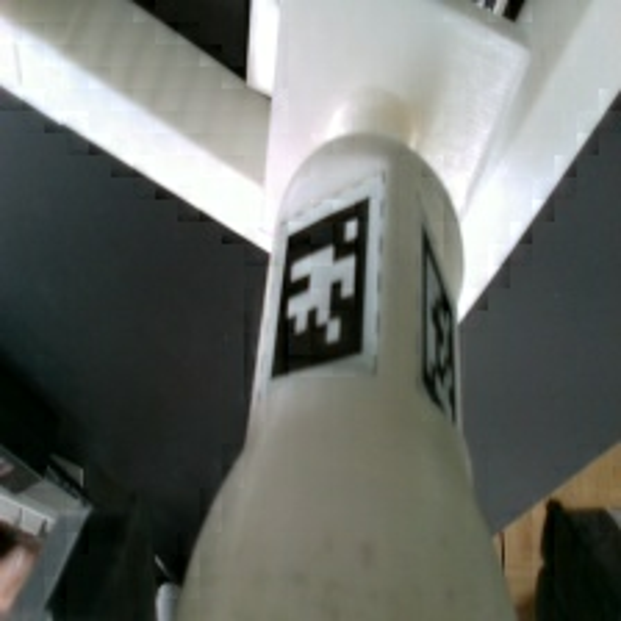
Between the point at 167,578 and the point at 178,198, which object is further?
the point at 167,578

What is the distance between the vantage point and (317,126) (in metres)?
0.12

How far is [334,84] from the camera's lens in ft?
0.36

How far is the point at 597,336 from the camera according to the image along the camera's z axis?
0.761 ft

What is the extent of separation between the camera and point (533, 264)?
215 mm

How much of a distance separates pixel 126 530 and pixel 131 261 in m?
0.20

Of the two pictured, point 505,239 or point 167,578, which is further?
point 167,578

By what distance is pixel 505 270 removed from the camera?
0.22 meters

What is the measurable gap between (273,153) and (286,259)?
0.144ft

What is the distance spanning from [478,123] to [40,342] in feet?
1.02

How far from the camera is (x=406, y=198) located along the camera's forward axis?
9.0 centimetres

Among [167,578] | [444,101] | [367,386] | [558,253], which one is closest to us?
[367,386]

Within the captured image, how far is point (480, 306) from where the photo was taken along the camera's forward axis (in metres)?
0.23

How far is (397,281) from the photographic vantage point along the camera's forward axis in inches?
3.25

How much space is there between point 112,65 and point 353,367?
132 mm

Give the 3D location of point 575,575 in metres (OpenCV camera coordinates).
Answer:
(0.044, 0.026, 0.074)

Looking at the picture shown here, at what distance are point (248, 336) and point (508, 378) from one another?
158 millimetres

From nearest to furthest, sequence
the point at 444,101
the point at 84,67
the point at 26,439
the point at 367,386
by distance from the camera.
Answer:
the point at 367,386 < the point at 444,101 < the point at 84,67 < the point at 26,439

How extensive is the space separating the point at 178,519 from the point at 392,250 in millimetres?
396

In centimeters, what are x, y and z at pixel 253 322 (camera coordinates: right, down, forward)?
(-3.8, 0.6, 26.8)

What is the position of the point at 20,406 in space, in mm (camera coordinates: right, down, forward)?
(-227, 44, 339)

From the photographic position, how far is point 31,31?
154 millimetres

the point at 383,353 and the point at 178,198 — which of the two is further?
the point at 178,198
